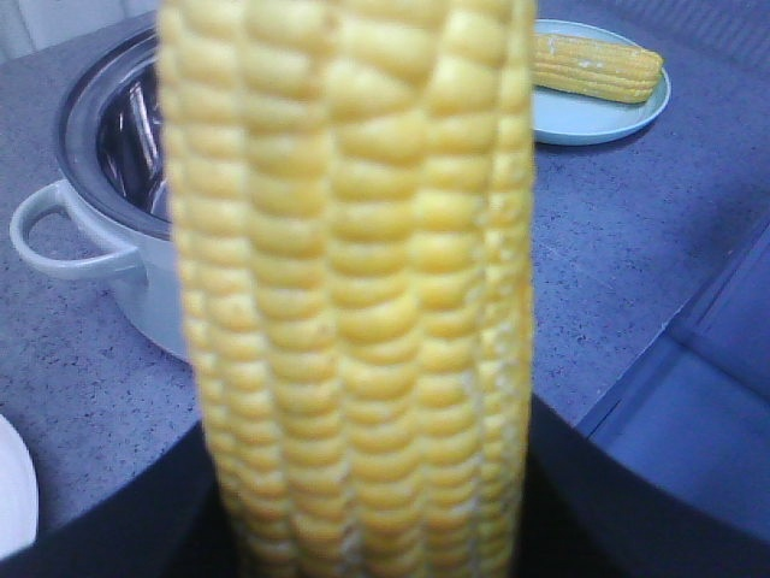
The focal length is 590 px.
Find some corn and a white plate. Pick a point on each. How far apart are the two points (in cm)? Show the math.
Corn: pixel (349, 139), depth ≈ 6.2 cm
White plate: pixel (568, 119), depth ≈ 55.0 cm
Offset across the image ≈ 22.1 cm
Depth offset = 55.0 − 6.2 = 48.8 cm
Straight-line distance = √(offset across the image² + depth offset²) = √(22.1² + 48.8²) = 53.6 cm
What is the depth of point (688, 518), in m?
0.066
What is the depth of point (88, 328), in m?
0.385
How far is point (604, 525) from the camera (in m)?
0.066
